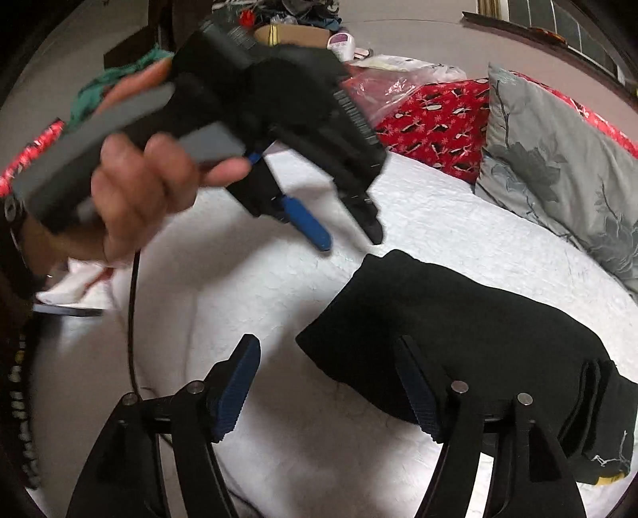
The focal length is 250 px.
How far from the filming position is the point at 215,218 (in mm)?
336

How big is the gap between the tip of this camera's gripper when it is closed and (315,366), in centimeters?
6.1

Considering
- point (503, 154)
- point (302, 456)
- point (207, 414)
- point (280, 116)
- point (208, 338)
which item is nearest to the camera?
point (207, 414)

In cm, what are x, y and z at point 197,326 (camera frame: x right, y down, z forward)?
(-12.0, 5.0, 20.6)

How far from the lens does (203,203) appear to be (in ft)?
1.23

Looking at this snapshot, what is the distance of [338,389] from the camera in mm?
164

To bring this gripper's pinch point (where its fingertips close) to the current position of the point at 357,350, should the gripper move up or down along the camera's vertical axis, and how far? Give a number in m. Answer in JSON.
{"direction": "down", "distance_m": 0.022}

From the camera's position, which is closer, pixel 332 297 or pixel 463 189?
pixel 332 297

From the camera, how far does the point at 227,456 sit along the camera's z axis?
128 mm

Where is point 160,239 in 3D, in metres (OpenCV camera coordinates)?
(-0.249, -0.051, 0.311)

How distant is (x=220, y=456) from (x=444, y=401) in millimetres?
158

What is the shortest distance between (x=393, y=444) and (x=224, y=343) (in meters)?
0.16

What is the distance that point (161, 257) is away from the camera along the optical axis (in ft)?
0.92

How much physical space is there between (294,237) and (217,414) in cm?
23.7

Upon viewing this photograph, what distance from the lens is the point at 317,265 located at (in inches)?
9.78

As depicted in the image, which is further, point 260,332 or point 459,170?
point 459,170

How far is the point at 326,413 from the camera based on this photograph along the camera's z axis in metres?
0.15

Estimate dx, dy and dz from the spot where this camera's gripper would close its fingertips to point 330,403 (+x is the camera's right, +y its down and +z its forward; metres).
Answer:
(0.004, 0.056, 0.028)

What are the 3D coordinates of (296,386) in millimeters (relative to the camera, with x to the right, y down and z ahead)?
(-20, 84, 167)

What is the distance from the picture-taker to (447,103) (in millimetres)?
437

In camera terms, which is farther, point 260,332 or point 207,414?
point 260,332

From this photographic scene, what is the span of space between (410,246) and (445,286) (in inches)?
3.00

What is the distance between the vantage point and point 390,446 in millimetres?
132

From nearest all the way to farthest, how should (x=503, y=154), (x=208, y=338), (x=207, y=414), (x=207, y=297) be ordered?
(x=207, y=414), (x=208, y=338), (x=207, y=297), (x=503, y=154)

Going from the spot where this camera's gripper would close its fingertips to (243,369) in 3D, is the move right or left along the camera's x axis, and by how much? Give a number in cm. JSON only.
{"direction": "left", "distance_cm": 3.4}

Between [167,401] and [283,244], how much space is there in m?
0.23

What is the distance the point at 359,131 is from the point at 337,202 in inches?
8.99
